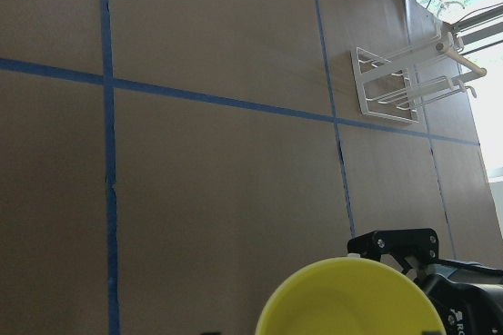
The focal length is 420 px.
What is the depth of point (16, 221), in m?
0.326
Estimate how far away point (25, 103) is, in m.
0.351
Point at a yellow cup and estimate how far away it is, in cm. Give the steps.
Pixel: (338, 296)
Edges: (272, 295), (425, 295)
Apparent size = 425 - 272 = 153 px
Actual size ≈ 7.9 cm
Distance = focal length · actual size / apparent size = 420 · 7.9 / 153 = 21.7 cm
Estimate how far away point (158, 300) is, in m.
0.397
